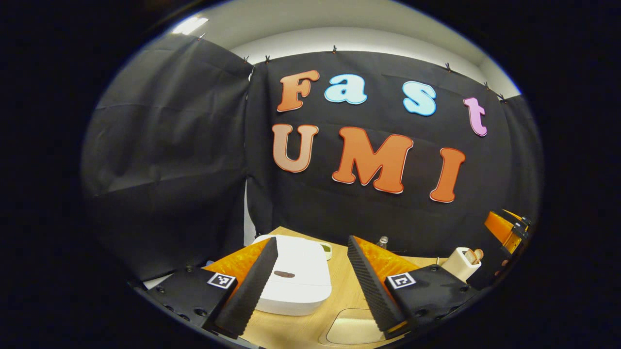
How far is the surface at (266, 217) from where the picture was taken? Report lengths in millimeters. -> 1198 millimeters
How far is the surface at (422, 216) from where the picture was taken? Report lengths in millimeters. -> 593 millimeters
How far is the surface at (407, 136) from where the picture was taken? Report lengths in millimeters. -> 605 millimeters
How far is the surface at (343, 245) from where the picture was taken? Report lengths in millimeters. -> 830 millimeters
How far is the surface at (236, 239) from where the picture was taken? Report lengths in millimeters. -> 1152 millimeters
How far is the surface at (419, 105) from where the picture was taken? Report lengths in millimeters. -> 547 millimeters
